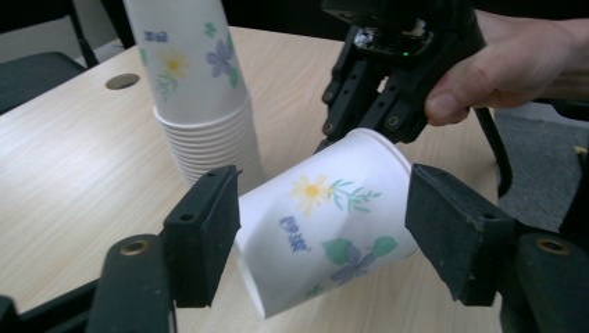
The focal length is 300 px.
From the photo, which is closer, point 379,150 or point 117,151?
point 379,150

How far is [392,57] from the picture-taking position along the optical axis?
16.3cm

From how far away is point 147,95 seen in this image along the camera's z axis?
0.43 m

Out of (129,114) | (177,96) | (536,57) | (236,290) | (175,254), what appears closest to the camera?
(175,254)

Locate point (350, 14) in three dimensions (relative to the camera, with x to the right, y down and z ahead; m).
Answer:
(0.029, -0.079, 0.155)

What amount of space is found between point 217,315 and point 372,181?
0.16m

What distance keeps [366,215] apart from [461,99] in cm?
8.0

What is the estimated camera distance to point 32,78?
978mm

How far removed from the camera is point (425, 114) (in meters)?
0.15

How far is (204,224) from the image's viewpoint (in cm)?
7.2

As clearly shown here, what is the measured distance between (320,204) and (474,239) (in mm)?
65

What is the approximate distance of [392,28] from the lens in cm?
15.7

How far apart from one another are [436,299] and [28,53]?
1.83 m

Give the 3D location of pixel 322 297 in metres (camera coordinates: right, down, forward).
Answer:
(0.021, 0.097, 0.222)

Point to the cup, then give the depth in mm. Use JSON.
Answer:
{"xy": [327, 222], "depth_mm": 120}

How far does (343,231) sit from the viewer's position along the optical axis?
0.12 metres

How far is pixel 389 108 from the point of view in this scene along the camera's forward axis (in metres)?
0.16

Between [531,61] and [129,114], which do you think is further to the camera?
[129,114]
